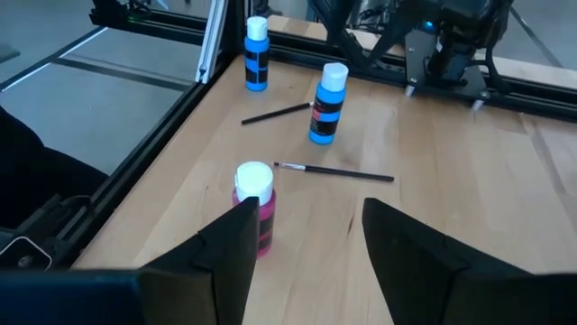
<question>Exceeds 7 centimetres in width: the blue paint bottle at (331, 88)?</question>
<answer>No.</answer>
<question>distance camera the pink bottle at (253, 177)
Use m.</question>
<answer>0.21</answer>
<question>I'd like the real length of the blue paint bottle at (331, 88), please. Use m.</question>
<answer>0.10</answer>
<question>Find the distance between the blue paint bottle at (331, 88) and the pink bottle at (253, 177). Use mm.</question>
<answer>161</answer>
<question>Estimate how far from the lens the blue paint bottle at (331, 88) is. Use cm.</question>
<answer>32</answer>
